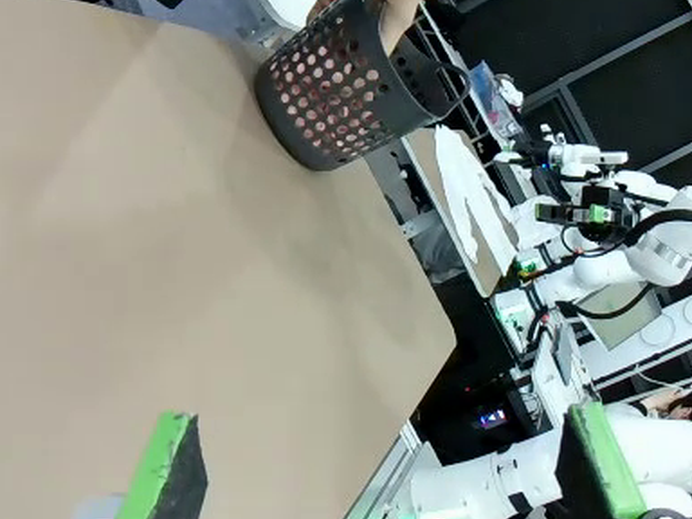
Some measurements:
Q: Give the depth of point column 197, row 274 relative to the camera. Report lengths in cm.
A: 60.3
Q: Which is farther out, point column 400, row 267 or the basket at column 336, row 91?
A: point column 400, row 267
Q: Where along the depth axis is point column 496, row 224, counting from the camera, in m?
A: 2.544
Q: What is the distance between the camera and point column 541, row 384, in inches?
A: 80.8
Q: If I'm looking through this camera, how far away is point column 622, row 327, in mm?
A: 3104
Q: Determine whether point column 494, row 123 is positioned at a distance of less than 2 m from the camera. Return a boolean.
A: false
